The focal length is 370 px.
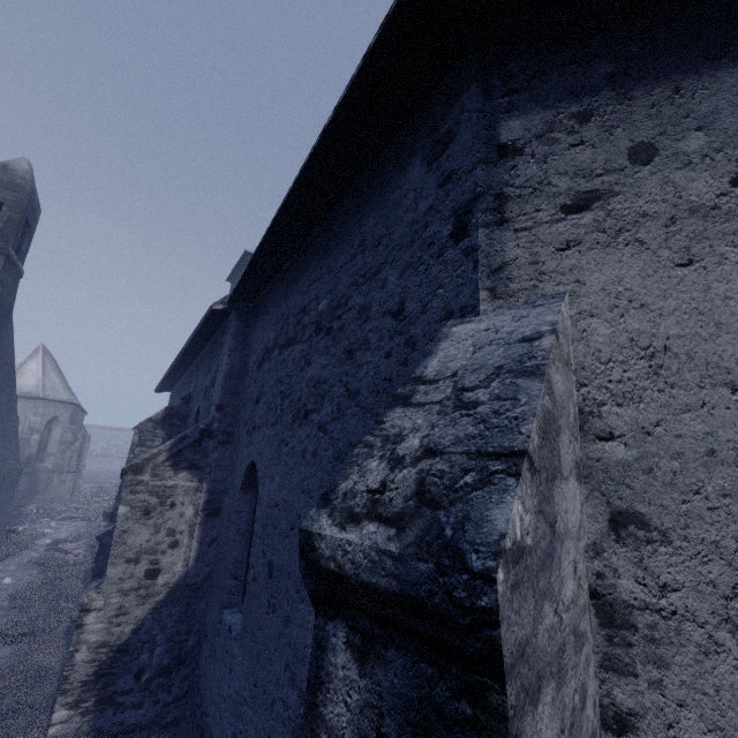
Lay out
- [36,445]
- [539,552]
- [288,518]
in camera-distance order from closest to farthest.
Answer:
[539,552]
[288,518]
[36,445]

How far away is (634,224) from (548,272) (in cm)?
51

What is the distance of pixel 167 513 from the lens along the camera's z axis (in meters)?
6.21

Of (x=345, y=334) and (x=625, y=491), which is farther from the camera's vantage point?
(x=345, y=334)

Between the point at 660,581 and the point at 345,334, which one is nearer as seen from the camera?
the point at 660,581

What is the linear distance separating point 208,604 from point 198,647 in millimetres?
684

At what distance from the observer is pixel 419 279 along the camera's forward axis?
2.78 meters

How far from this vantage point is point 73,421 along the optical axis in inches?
1252

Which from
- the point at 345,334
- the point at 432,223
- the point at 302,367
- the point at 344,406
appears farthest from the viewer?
the point at 302,367

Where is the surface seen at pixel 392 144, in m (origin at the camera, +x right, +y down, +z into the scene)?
(0.23, -2.18, 3.58)

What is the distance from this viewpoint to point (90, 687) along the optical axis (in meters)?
5.32

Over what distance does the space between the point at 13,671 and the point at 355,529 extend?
10.0 meters

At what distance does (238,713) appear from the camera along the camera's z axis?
163 inches

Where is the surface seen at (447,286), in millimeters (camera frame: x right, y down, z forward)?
(531, -554, 2479)

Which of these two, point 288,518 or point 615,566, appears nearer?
point 615,566

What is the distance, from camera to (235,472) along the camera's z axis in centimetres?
621

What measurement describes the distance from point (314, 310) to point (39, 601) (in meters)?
11.4

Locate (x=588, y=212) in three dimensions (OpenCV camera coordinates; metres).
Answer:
(1.28, -0.91, 2.14)

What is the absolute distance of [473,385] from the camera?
5.02ft

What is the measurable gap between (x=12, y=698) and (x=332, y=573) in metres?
8.86

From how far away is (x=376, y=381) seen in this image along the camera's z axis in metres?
3.01

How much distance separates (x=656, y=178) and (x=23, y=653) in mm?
11714

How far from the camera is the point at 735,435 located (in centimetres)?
167
